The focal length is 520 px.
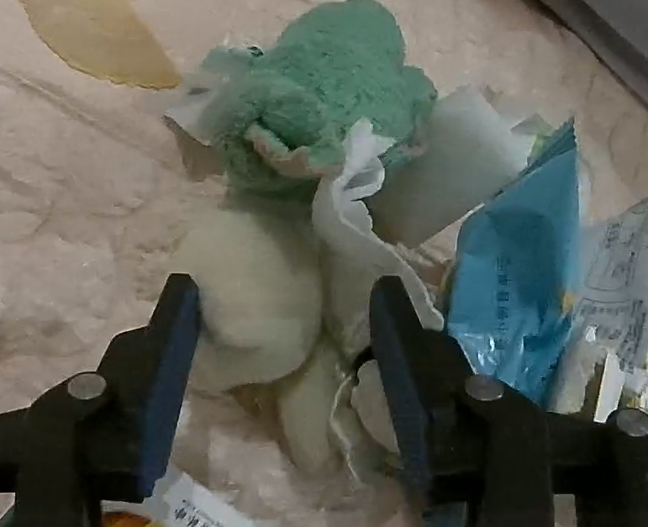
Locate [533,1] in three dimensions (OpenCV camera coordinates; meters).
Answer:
(0.144, -0.167, 0.293)

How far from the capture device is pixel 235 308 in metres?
0.126

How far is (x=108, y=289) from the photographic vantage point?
0.497 ft

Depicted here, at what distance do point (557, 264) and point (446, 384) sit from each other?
0.063 m

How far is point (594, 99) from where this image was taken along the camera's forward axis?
0.295 meters

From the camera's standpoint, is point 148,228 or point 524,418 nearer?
point 524,418

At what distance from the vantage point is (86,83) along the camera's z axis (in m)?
0.160

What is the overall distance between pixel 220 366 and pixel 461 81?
0.200 metres

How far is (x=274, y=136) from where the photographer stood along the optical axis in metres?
0.122

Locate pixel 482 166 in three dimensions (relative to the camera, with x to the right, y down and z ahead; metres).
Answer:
(0.058, -0.034, 0.181)

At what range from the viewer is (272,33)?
0.208 m

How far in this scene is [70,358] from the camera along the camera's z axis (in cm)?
14.1

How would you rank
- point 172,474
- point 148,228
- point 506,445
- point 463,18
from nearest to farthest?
point 506,445, point 172,474, point 148,228, point 463,18

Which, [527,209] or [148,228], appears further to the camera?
[148,228]

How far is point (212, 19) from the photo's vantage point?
0.641ft

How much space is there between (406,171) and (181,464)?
0.409 ft

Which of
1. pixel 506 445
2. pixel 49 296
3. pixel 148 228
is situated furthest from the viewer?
pixel 148 228

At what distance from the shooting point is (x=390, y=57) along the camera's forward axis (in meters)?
0.153

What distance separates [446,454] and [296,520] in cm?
10.6

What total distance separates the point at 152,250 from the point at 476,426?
0.388 ft

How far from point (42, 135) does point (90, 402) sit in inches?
4.33

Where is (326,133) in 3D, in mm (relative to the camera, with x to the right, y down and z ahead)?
(1, -32, 126)

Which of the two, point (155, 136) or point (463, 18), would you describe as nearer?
point (155, 136)
